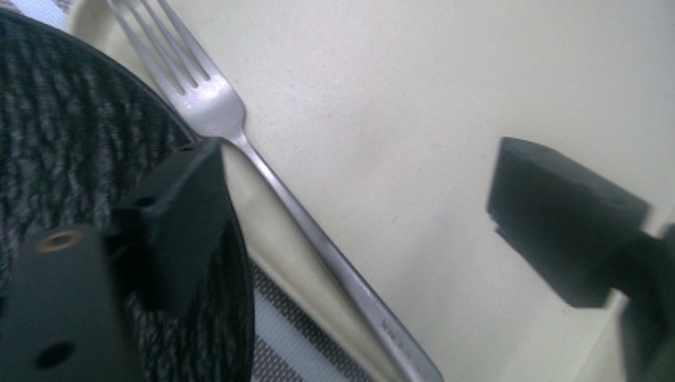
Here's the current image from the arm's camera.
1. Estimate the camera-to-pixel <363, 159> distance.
150 mm
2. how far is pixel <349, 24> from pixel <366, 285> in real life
117 mm
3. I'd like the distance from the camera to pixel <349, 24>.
160 mm
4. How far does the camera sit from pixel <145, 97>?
118 mm
